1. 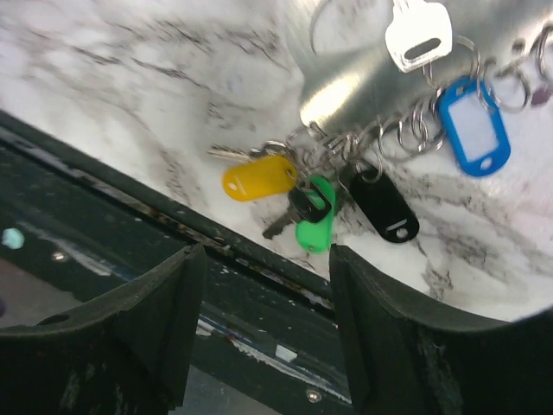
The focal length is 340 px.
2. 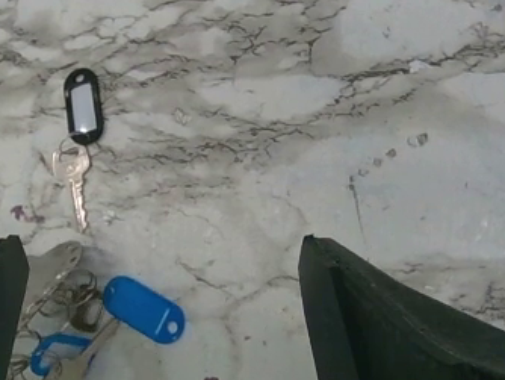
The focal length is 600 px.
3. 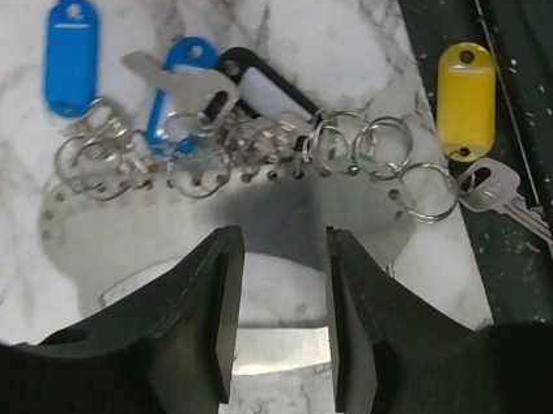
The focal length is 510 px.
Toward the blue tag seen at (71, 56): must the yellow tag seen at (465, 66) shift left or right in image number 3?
left

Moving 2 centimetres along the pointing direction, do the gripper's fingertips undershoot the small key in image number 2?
yes

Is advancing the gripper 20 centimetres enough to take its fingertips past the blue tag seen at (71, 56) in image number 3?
yes

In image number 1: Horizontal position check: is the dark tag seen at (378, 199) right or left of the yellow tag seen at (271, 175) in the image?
right

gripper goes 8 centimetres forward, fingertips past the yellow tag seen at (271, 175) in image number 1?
yes

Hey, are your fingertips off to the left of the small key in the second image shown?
no

